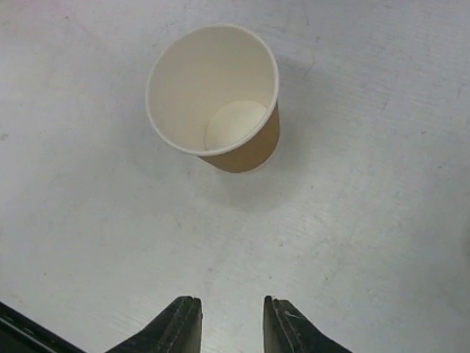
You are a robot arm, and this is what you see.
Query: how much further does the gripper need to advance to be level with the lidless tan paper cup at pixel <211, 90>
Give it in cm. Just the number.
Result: 22.5
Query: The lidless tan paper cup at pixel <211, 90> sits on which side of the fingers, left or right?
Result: left
